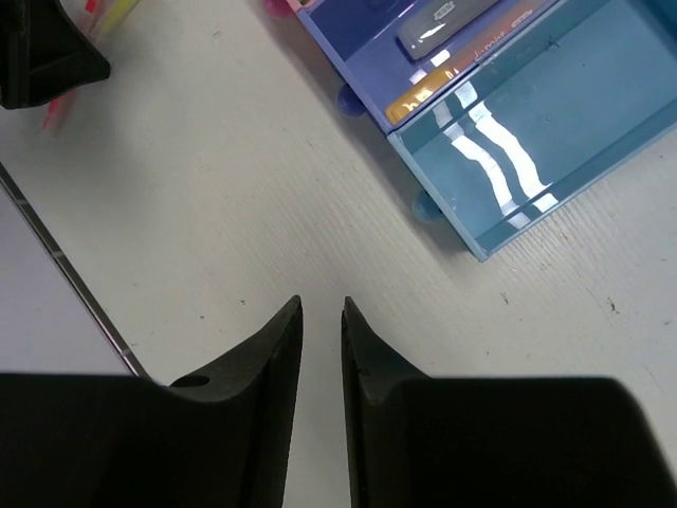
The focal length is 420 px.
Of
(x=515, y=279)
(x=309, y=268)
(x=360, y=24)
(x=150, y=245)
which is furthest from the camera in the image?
(x=150, y=245)

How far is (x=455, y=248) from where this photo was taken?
26.5 cm

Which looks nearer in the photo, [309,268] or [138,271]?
[309,268]

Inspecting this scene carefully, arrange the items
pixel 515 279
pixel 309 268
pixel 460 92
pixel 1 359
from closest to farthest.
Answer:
pixel 460 92 < pixel 515 279 < pixel 309 268 < pixel 1 359

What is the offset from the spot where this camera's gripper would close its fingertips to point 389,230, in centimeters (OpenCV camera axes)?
(4.0, -3.6, 12.3)

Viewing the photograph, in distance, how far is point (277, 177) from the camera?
28.5cm

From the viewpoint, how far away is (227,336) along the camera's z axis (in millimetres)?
303

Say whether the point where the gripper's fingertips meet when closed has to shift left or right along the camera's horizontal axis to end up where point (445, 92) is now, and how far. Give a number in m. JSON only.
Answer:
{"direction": "right", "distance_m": 0.056}

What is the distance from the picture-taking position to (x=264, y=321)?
29.6 centimetres

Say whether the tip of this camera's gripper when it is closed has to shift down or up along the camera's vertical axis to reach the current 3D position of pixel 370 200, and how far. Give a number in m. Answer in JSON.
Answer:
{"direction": "up", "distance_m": 0.056}

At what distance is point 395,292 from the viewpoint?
275 millimetres

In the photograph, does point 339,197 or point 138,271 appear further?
point 138,271

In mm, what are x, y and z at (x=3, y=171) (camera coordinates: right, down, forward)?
(-273, -72, 333)

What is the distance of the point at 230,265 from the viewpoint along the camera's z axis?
0.298m

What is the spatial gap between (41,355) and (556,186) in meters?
0.402

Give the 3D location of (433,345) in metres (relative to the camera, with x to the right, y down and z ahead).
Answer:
(0.062, 0.056, 0.273)

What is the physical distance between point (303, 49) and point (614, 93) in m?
0.191

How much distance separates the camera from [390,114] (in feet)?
0.821

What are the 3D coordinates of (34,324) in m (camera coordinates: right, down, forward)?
(-0.249, 0.052, 0.335)

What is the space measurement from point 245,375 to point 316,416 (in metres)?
0.230

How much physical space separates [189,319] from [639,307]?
298 millimetres

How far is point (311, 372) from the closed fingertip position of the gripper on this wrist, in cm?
15.6

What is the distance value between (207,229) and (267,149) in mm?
72

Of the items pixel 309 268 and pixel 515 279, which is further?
pixel 309 268

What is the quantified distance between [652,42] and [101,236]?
385 millimetres

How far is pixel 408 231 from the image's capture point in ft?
0.885

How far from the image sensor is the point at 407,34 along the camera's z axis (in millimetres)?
248
